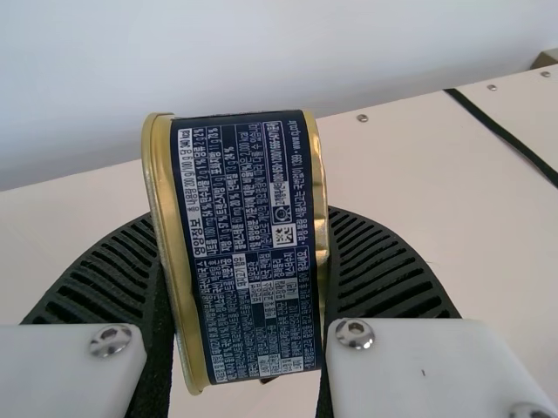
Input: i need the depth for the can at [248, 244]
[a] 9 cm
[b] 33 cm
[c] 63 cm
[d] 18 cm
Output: a
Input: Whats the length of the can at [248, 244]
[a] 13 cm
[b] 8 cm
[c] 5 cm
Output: b
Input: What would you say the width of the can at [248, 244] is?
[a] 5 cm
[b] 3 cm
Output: a
